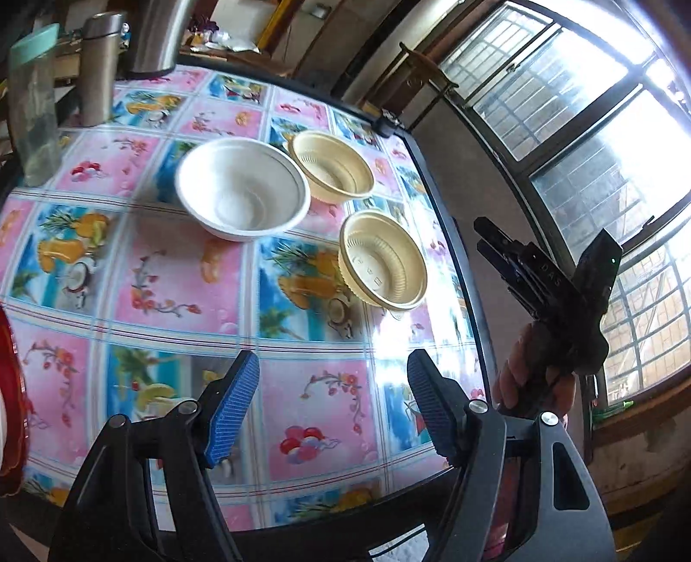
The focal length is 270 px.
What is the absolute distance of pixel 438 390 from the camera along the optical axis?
8.4 centimetres

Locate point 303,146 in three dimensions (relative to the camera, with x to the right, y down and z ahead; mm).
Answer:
(-44, -212, 375)

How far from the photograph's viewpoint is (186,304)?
0.227m

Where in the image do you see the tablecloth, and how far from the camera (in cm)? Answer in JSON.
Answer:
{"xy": [182, 277], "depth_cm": 23.5}

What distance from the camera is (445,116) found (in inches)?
52.20

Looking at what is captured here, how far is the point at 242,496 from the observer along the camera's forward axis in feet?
0.561

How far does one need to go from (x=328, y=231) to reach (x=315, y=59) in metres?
2.183

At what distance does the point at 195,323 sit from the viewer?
0.224 m

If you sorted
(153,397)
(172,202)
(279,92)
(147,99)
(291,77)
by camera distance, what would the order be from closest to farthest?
(153,397), (172,202), (147,99), (279,92), (291,77)

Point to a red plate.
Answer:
(11,389)

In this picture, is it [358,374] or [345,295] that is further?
[345,295]

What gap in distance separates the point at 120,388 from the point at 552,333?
375 mm

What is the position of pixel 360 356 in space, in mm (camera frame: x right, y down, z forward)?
(34, 85, 303)

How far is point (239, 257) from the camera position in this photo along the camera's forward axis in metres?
0.276

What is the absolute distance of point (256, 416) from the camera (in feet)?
0.708

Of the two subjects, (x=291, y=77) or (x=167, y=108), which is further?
(x=291, y=77)

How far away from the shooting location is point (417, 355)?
0.104m

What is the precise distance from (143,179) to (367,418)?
38.9 centimetres

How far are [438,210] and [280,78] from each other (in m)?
0.507
